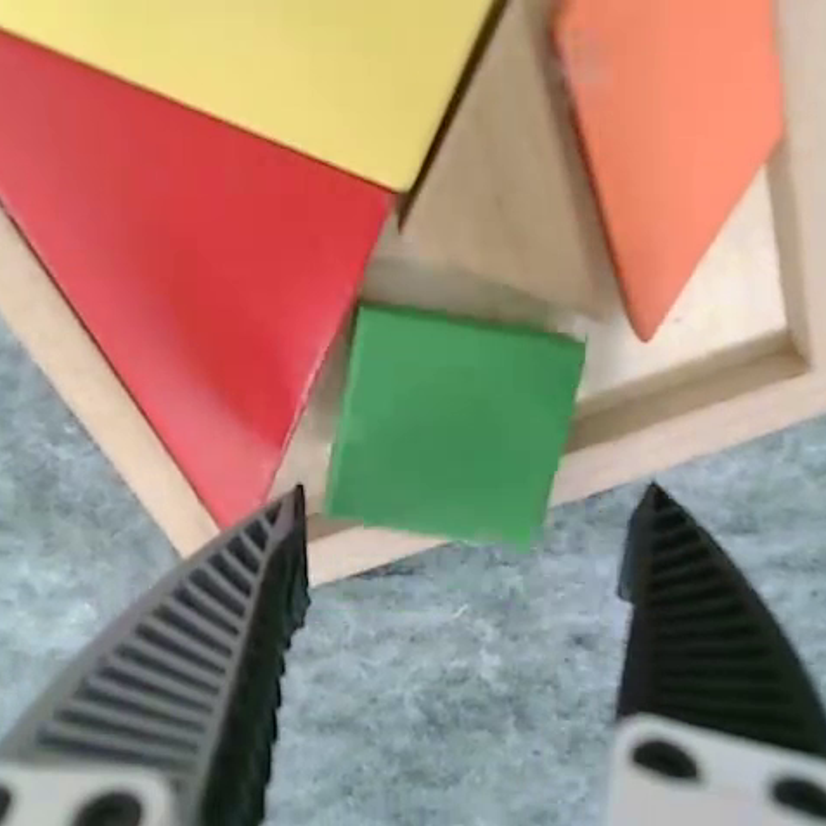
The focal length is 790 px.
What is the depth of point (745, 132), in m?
0.10
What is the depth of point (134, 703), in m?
0.08
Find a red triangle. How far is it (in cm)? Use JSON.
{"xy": [165, 245], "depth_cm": 10.8}
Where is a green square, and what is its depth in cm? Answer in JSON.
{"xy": [451, 425], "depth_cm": 11.8}
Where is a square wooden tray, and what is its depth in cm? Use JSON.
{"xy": [823, 210], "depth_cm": 11.2}
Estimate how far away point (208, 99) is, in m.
0.10
